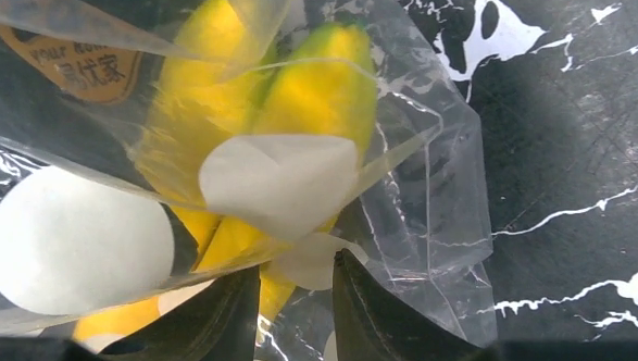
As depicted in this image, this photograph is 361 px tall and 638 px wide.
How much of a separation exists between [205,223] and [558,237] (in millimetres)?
110

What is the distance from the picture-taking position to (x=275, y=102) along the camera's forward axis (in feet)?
0.39

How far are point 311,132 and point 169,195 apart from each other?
0.04m

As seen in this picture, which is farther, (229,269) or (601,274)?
(601,274)

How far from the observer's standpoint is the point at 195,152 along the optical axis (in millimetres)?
114

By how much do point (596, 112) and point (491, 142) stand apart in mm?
29

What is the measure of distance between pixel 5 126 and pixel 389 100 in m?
0.10

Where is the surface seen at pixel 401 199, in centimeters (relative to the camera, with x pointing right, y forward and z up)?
(2.8, 16.1, -0.7)

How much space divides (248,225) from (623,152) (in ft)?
0.36

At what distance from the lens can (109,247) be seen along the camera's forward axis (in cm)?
10.5

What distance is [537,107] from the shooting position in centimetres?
14.3

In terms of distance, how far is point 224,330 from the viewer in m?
0.08

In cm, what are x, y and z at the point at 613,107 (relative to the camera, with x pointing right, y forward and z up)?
(8.4, 13.7, 2.1)

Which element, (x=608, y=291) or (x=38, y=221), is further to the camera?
(x=608, y=291)

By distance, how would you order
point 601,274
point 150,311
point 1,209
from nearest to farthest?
point 1,209, point 150,311, point 601,274

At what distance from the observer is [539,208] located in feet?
0.49

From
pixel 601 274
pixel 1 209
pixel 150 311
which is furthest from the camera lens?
pixel 601 274

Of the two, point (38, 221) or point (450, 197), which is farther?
point (450, 197)

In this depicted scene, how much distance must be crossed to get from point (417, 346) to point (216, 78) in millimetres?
76

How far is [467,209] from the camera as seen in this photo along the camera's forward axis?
15.7 cm

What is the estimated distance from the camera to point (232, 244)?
122mm

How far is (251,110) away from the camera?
11.7 cm

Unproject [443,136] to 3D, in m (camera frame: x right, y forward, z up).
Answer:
(0.040, 0.152, 0.014)
